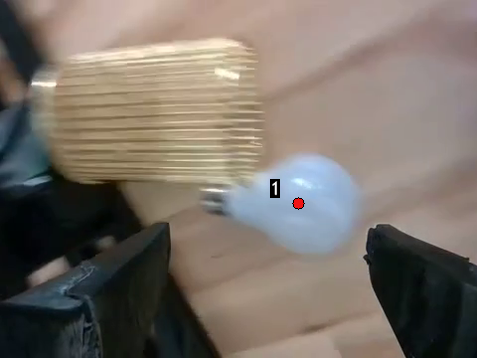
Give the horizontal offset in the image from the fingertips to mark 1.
1.0 inches to the right
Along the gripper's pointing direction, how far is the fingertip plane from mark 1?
3.6 inches
